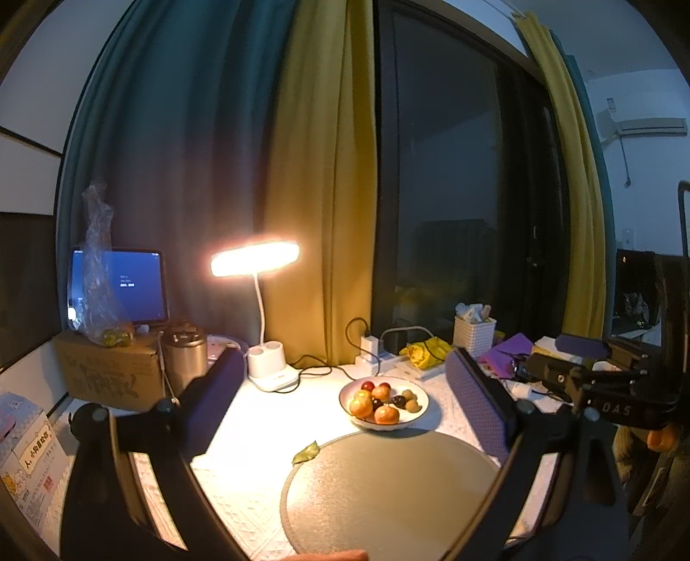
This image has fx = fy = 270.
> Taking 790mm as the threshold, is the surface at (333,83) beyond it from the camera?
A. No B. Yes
A
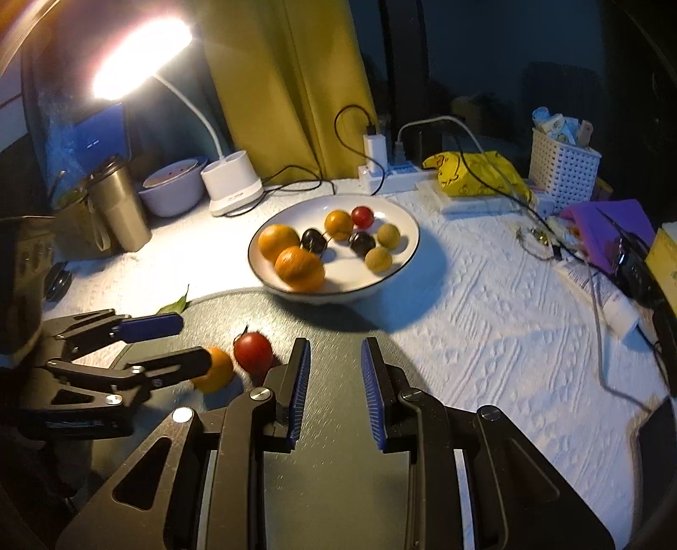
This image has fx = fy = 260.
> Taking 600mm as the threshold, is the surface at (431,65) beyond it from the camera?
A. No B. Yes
A
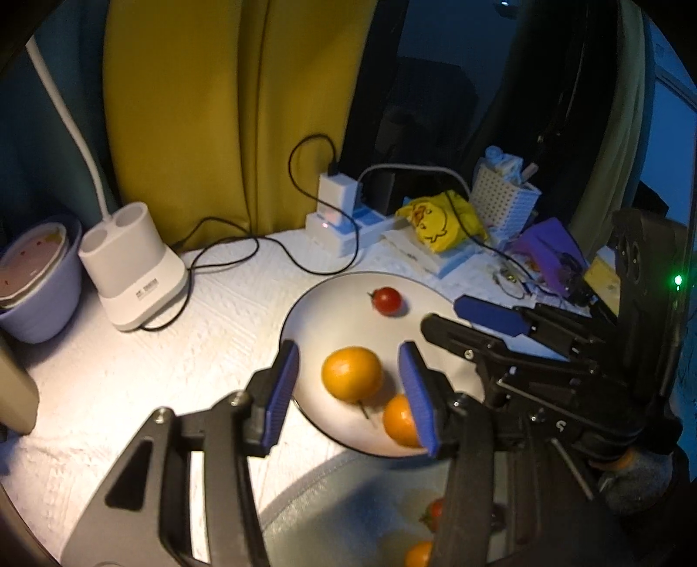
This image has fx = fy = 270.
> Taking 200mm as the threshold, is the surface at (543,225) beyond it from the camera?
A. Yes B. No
A
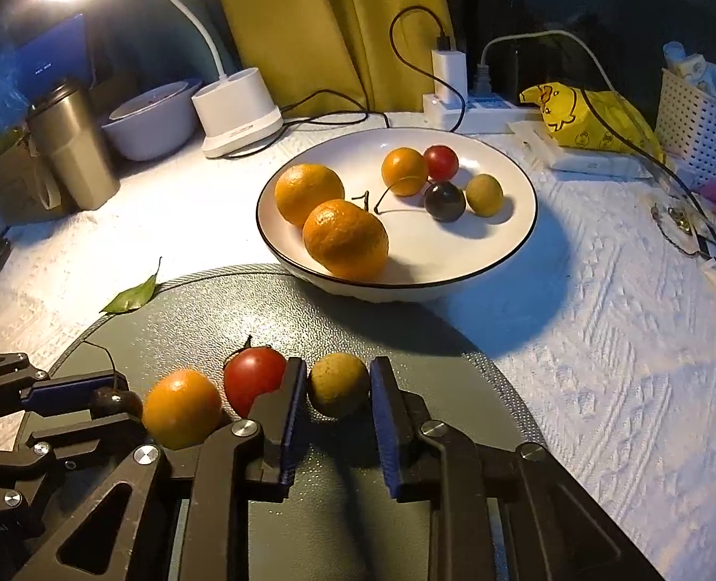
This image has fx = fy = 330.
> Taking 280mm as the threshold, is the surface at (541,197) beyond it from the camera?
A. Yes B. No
B
